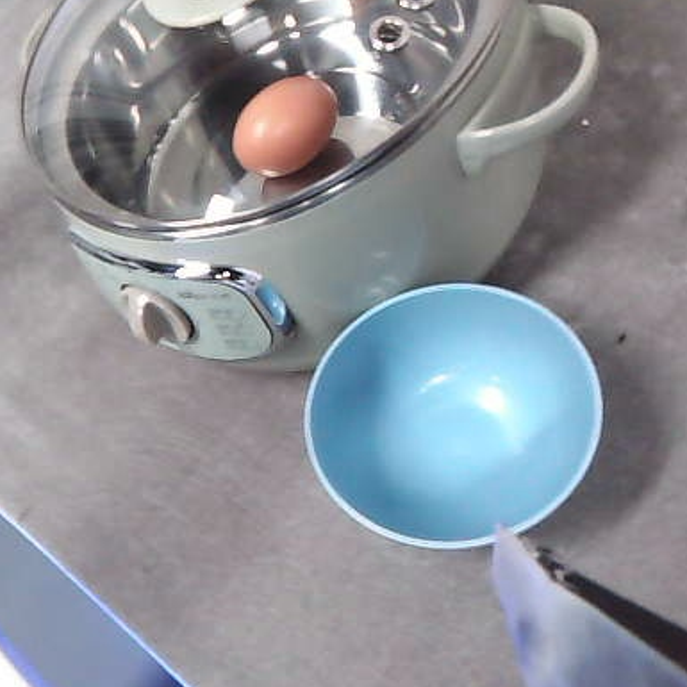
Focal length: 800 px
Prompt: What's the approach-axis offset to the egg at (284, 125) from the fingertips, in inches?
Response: Roughly 12.3 in ahead of the tips.

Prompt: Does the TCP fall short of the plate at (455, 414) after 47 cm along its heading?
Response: No.

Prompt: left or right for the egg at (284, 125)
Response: Confirmed: right.

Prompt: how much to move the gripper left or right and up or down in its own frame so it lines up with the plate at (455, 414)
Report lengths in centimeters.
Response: It's 11.0 cm right and 7.2 cm down.

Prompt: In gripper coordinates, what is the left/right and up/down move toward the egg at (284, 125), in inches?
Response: Shift 1.1 in right and 2.3 in up.

